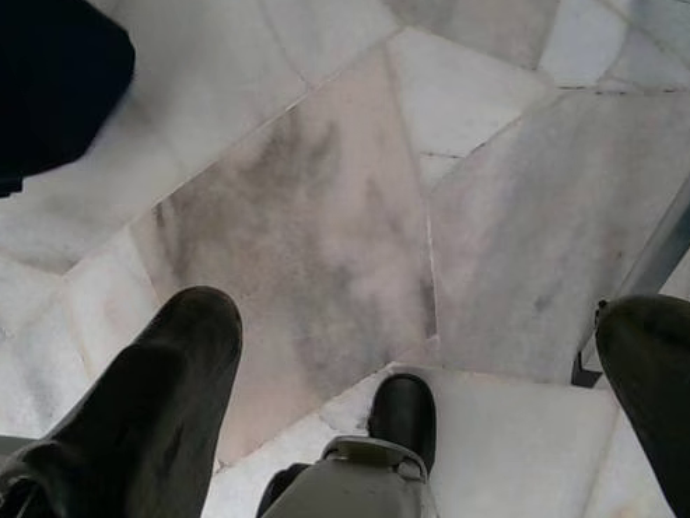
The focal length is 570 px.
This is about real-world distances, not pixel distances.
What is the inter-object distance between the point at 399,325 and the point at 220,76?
1.200ft

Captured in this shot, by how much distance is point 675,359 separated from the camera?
8.0 centimetres

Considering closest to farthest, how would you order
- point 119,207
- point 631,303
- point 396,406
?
point 631,303
point 396,406
point 119,207

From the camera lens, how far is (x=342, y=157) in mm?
652

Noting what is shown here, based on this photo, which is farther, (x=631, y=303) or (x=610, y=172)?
(x=610, y=172)

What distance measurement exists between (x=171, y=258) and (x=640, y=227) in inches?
20.76

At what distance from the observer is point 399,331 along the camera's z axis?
63.2 cm

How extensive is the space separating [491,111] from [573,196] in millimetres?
128

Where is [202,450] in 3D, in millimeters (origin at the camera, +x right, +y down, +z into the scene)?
(-21, 28, 82)

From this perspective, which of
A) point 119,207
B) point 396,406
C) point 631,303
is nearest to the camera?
point 631,303

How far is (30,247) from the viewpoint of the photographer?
2.329 feet

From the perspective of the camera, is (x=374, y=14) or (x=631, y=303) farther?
(x=374, y=14)

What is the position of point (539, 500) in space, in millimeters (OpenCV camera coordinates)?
(207, 257, 601)

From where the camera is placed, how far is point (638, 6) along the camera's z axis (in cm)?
61.1

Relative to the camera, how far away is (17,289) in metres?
0.710

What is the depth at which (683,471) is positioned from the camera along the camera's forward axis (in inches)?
3.16

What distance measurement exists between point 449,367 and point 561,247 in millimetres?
177

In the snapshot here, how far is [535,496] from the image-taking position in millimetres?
602

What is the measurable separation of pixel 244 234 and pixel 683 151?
0.485 metres

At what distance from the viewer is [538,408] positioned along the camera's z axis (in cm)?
60.5

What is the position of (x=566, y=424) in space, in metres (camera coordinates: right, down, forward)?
(0.234, 0.176, 0.600)

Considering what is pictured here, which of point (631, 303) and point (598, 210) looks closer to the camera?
point (631, 303)

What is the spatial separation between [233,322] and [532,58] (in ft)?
2.022
